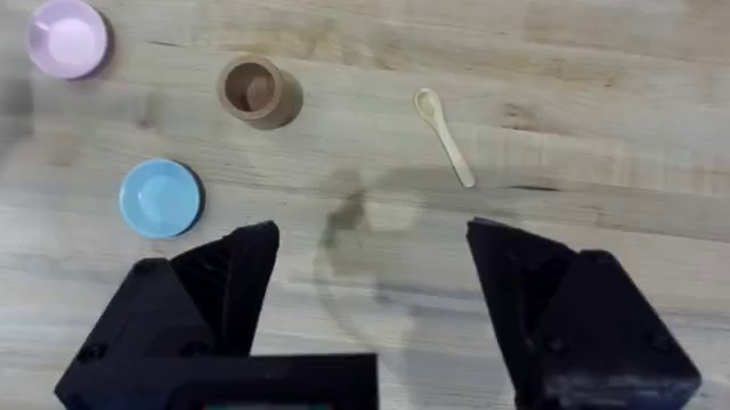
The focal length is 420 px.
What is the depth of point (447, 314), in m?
0.43
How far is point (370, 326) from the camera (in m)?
0.43
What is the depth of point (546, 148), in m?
0.43
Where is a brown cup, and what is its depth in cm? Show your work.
Pixel: (259, 95)
Edges: (225, 68), (293, 118)
Size in pixels = sqrt((293 - 225)**2 + (118 - 68)**2) = 84 px
True size ~ 7.9 cm
Distance from the camera = focal length * true size / size in pixels = 420 * 7.9 / 84 = 39.5 cm
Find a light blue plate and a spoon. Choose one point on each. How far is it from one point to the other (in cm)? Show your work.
Light blue plate: pixel (161, 189), depth ~ 41.8 cm
Spoon: pixel (427, 101), depth ~ 42.6 cm
Difference in the image plane ~ 28.2 cm
Depth difference = 42.6 - 41.8 = 0.8 cm
Distance = sqrt(difference in the image plane**2 + depth difference**2) = sqrt(28.2**2 + 0.8**2) = 28.2 cm
